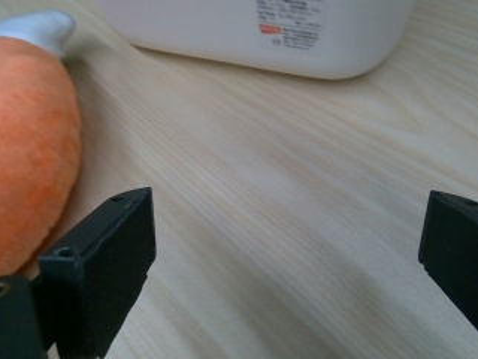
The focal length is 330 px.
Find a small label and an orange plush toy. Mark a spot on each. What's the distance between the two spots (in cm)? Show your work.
Small label: pixel (292, 18), depth: about 13.3 cm
Orange plush toy: pixel (9, 145), depth: about 12.1 cm
Offset in the image plane: about 12.0 cm
Depth offset = 13.3 - 12.1 = 1.2 cm
Straight-line distance = sqrt(offset in the image plane^2 + depth offset^2) = sqrt(12.0^2 + 1.2^2) = 12.1 cm
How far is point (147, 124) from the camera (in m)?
0.17
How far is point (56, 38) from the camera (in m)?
0.17
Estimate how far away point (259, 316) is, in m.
0.12
